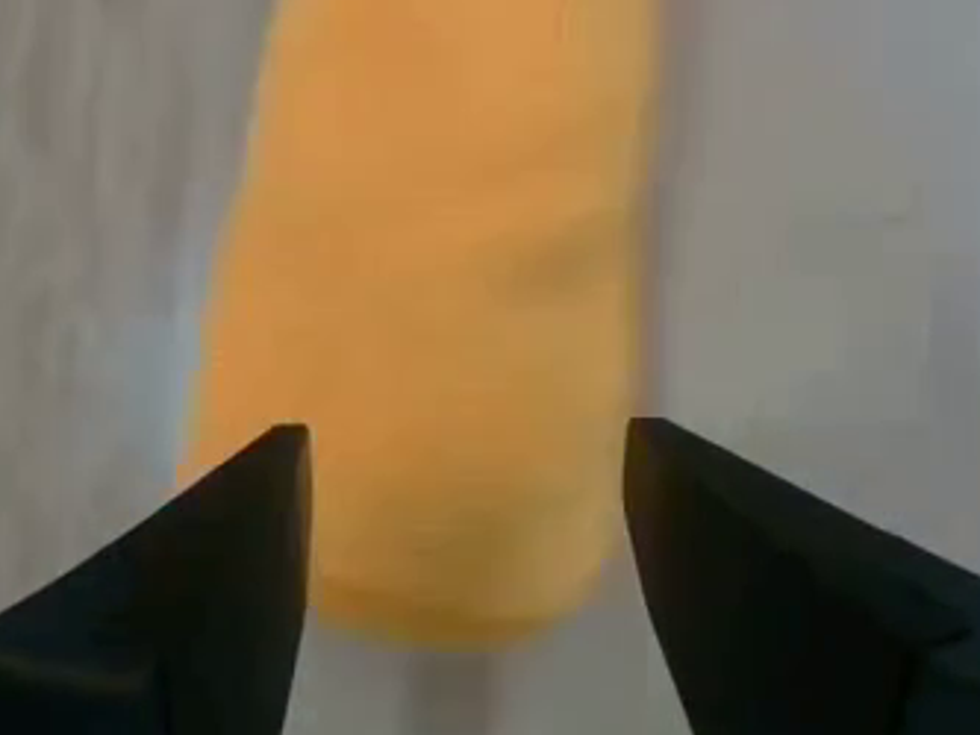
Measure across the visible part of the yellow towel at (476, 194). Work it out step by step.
Physical span ~ 6.8 cm
Edges: (247, 166), (635, 214)
Span in pixels = sqrt((635 - 247)**2 + (214 - 166)**2) = 391 px
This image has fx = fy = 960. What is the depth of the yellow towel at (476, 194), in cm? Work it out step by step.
Distance = focal length * physical span / span in pixels = 960 * 6.8 / 391 = 16.7 cm
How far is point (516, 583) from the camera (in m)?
0.16
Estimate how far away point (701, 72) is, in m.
0.17
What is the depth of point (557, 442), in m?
0.16
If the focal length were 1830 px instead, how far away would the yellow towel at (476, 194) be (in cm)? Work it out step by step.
Distance = focal length * physical span / span in pixels = 1830 * 6.8 / 391 = 31.8 cm
